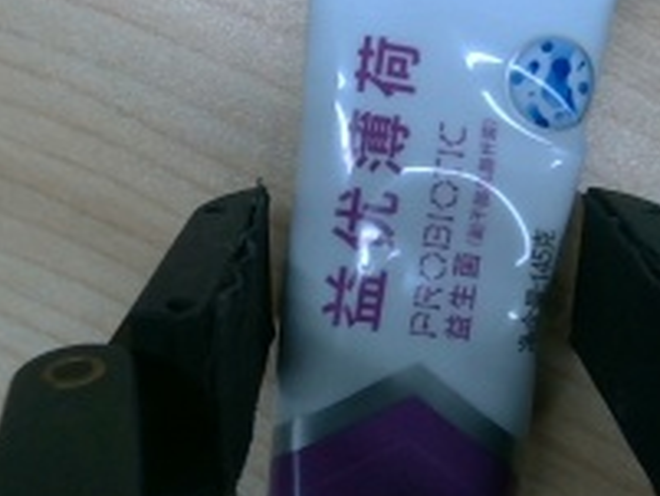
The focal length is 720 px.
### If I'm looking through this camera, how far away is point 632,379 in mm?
80

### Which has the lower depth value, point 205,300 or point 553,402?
point 205,300

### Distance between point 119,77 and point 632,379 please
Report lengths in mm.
86

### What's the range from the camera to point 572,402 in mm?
114

